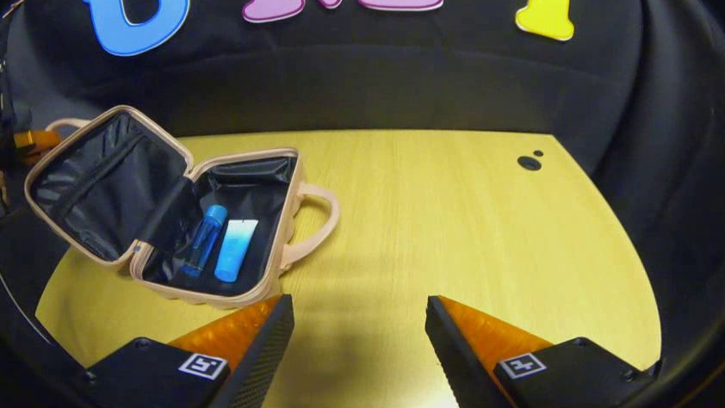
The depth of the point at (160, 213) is 35.8 cm.
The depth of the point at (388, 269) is 36.0 cm.
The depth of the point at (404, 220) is 42.1 cm.
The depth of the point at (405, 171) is 51.0 cm.
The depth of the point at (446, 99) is 52.2 cm.
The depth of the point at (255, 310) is 12.4 cm.
